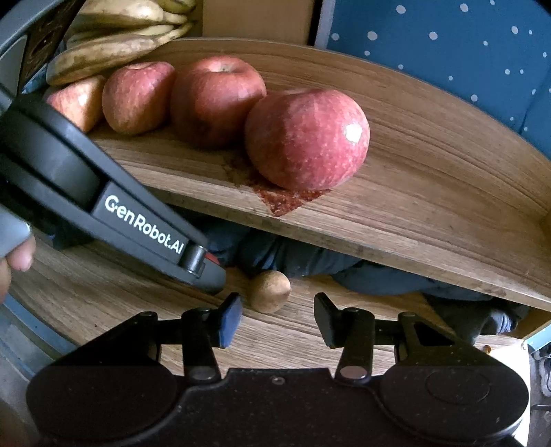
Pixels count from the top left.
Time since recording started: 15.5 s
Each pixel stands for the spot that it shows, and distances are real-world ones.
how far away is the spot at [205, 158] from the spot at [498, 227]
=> Roughly 22.7 cm.
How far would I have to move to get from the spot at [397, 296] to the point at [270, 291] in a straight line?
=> Around 10.2 cm, point to point.
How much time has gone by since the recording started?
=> 15.5 seconds
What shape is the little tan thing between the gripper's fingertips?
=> Roughly round, like a ball
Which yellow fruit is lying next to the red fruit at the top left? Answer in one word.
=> Bananas
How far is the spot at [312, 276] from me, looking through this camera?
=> Maybe 18.8 cm.
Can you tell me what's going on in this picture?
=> A black robotic gripper labelled GenRobot.AI is held over a wooden surface with a small round tan object between its fingertips, near a wooden shelf holding red fruit and bananas.
